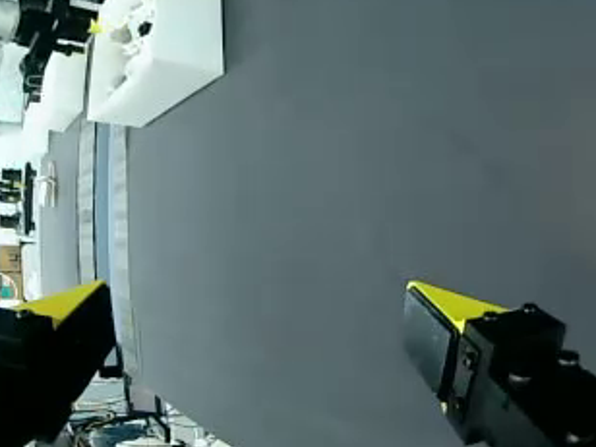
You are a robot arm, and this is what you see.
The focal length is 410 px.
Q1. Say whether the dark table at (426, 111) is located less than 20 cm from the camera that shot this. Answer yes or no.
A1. No

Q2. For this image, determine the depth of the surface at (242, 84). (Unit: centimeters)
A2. Approximately 62.1 cm

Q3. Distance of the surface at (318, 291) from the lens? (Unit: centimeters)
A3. Approximately 51.8 cm

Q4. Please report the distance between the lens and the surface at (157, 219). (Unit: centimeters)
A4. Approximately 85.8 cm

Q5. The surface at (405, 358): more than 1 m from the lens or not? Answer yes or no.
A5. No

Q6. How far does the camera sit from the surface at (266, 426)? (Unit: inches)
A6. Approximately 23.6 in

